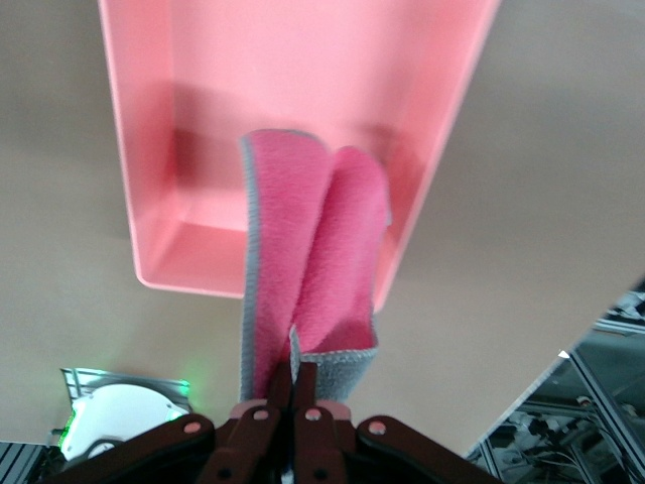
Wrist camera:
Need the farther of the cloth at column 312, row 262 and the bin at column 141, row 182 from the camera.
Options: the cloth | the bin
the bin

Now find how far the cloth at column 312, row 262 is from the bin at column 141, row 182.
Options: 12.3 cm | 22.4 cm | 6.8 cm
22.4 cm

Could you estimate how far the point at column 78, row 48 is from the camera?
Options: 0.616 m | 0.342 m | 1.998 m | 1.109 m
0.342 m

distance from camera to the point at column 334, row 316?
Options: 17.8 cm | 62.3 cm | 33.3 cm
17.8 cm

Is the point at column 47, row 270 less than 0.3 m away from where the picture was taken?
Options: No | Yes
No

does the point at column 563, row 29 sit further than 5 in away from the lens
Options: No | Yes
Yes

